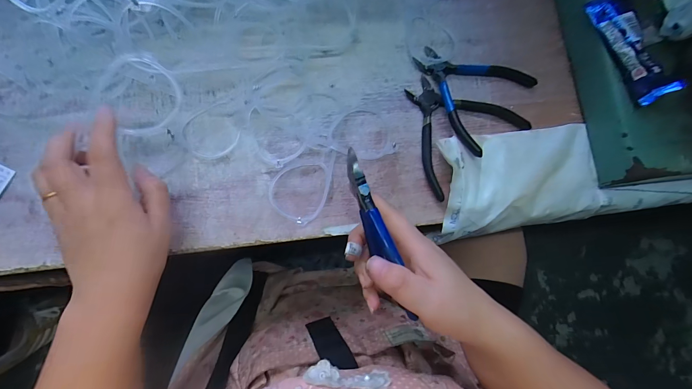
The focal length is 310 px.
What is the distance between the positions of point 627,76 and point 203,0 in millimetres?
401

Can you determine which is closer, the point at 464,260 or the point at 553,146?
the point at 553,146

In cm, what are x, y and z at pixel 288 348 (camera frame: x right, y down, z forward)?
(-6.2, 16.6, 33.6)

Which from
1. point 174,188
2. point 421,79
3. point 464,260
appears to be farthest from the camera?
point 464,260

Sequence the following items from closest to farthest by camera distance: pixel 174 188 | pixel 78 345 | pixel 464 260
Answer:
pixel 78 345
pixel 174 188
pixel 464 260

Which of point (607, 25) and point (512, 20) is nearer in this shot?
point (607, 25)

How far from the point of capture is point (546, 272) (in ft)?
3.47

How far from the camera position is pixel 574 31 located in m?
0.33

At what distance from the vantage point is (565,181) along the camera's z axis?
31.1 cm

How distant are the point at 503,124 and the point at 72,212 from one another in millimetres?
381

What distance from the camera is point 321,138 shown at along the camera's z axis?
12.10 inches

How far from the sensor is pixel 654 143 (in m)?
0.28

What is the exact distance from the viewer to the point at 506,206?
297 mm

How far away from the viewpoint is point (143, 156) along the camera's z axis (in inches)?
11.73

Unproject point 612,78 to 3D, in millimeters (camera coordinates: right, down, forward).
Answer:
(251, -109, 294)

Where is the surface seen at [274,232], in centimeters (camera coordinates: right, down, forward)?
(-6.7, 3.6, 29.3)

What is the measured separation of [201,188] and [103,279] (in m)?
0.11

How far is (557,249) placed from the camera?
1039 mm

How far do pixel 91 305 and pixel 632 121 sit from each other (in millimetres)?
472

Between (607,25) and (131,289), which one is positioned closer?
(131,289)

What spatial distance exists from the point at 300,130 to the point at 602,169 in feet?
0.99

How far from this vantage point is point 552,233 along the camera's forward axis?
1.02 meters

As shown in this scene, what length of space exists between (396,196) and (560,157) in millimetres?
173
